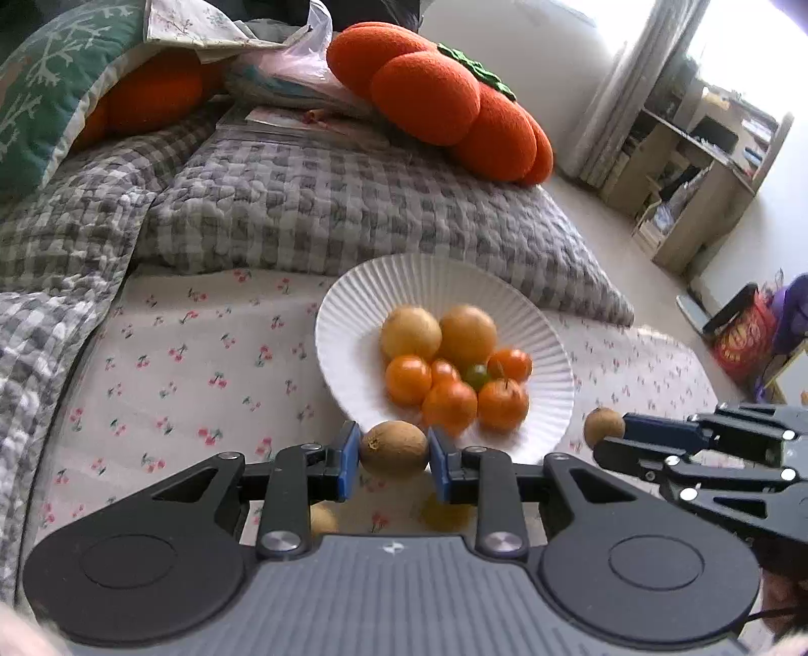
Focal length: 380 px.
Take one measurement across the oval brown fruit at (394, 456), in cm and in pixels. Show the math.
Physical size ≈ 2.3 cm
Endpoints: (394, 421), (394, 478)
Apparent size = 478 - 421 = 57 px
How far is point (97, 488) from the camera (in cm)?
18.1
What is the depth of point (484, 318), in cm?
29.9
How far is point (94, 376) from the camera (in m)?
0.227
